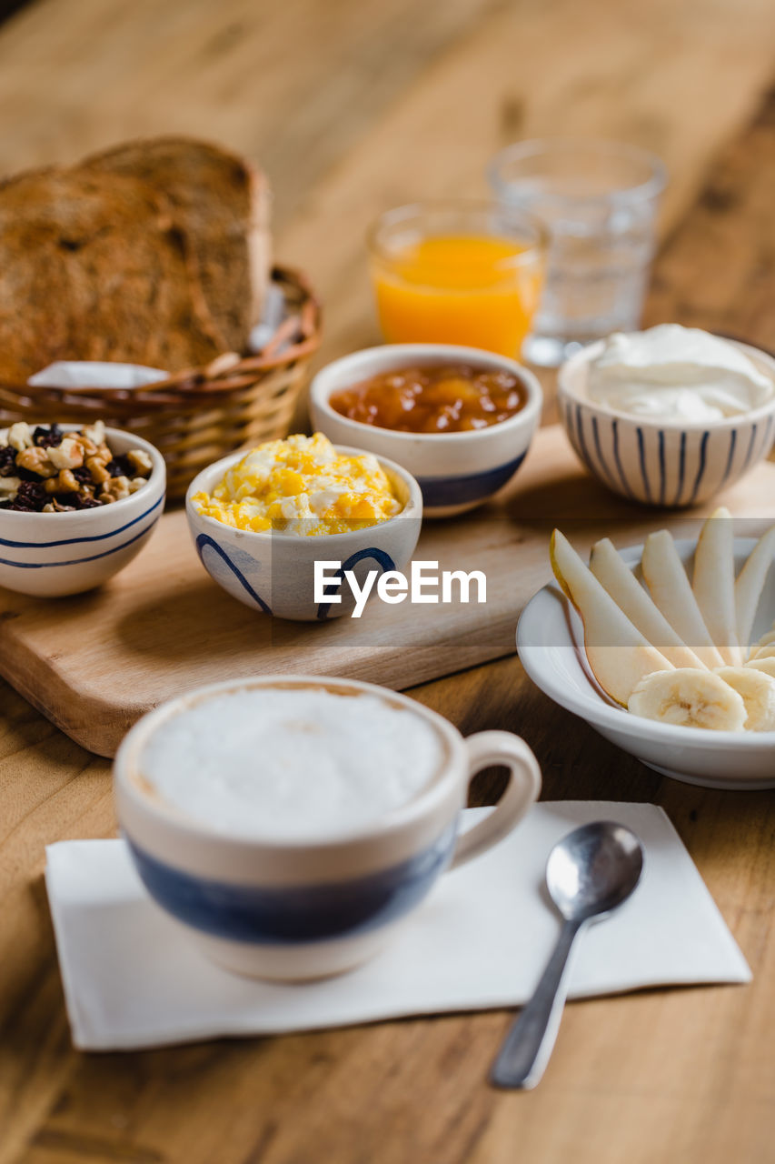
the bowl of scrambled eggs at (303, 524), width
[A] 13.0 centimeters [B] 9.3 centimeters
Answer: B
Jaw opening for the bowl with blue brushstroke at (298, 556)?
[A] 8.6 centimeters [B] 71.8 centimeters [C] 17.4 centimeters [D] 35.4 centimeters
Answer: A
Who's closer to the camera, the metal teaspoon or the bowl of scrambled eggs at (303, 524)?
[A] the metal teaspoon [B] the bowl of scrambled eggs
Answer: A
Can you estimate how wide the cappuccino cup actually is?
[A] 8.8 centimeters [B] 4.7 centimeters [C] 2.6 centimeters
Answer: A
